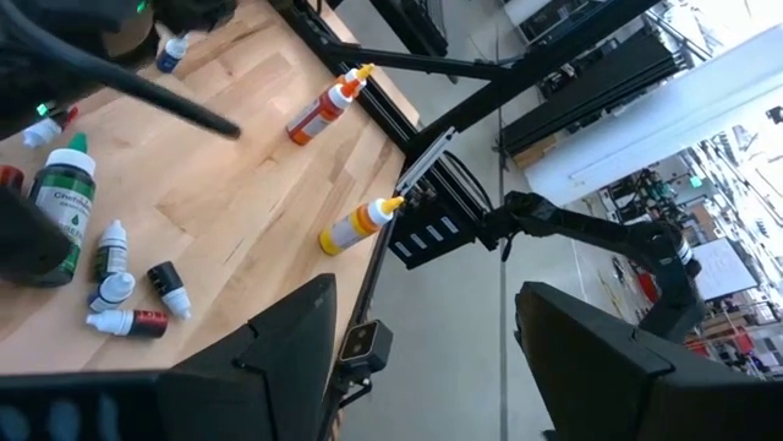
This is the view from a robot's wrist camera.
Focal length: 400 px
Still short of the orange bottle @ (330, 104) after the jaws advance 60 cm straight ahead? nope
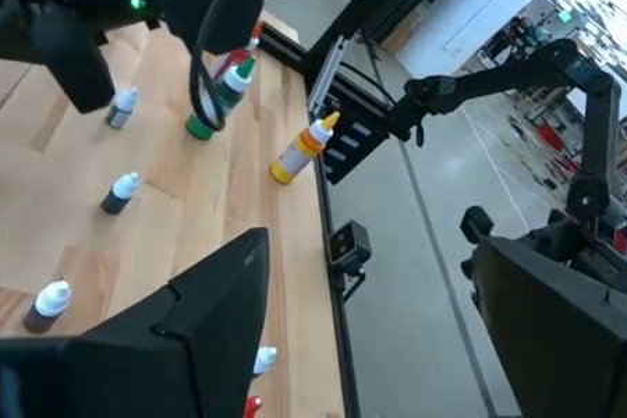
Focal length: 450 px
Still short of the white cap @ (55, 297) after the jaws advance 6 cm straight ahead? yep
